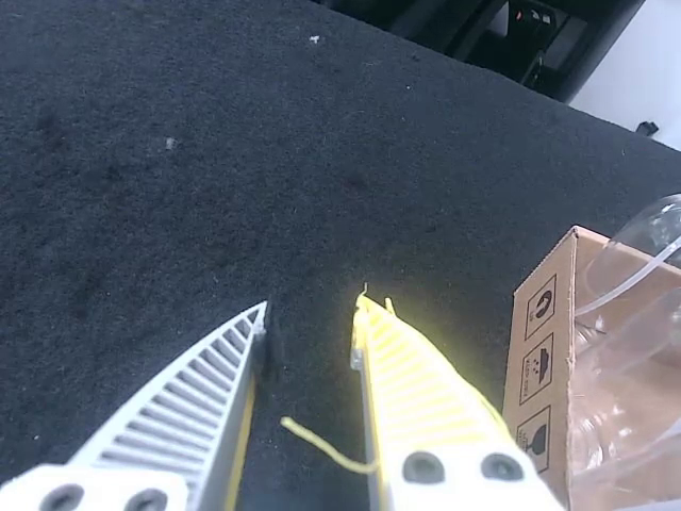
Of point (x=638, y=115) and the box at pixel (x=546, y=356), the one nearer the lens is the box at pixel (x=546, y=356).
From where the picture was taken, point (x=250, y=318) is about 12.9 cm away.
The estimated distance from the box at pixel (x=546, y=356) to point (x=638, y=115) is 139.5 cm.
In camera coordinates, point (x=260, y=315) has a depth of 12.9 cm.
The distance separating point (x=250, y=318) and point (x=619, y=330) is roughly 18.6 cm.
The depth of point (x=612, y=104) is 133.9 cm.
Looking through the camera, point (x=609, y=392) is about 22.4 cm away.
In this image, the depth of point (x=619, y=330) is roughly 22.7 cm.
